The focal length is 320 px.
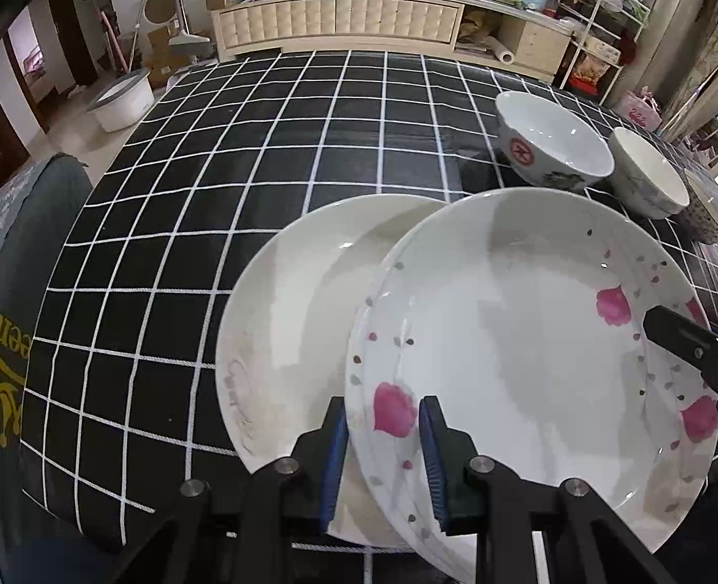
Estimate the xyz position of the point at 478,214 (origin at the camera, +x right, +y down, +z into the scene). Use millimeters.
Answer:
(55, -37, 138)

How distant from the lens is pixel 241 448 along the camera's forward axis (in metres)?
0.12

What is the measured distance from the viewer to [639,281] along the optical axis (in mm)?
121

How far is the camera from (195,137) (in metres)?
0.26

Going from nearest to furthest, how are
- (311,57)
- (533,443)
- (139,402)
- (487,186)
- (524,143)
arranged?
(533,443)
(139,402)
(524,143)
(487,186)
(311,57)

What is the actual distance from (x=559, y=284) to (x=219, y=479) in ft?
0.67

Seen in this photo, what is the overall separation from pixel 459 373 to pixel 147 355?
17.9 centimetres

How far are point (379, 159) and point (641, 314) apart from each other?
0.21 meters

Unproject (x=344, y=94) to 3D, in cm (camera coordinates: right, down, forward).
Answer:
(-1.9, -20.8, 28.9)

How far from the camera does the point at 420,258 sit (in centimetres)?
13.5

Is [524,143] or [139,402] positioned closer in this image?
[139,402]

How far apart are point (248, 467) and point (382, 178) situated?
0.20m

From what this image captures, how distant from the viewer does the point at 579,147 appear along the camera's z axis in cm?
21.7

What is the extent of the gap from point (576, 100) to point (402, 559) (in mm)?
592

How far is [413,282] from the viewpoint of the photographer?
136mm

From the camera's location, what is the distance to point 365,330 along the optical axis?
118mm

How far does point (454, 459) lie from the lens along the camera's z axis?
7.5cm

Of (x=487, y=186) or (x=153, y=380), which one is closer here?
(x=153, y=380)

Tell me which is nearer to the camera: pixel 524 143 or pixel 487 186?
pixel 524 143

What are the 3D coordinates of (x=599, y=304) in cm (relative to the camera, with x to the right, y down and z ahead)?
(12.6, 0.4, 13.2)

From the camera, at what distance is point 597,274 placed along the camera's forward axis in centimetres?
13.5

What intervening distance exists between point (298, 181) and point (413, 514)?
0.718 feet

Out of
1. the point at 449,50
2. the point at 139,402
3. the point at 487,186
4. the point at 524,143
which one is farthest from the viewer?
the point at 449,50
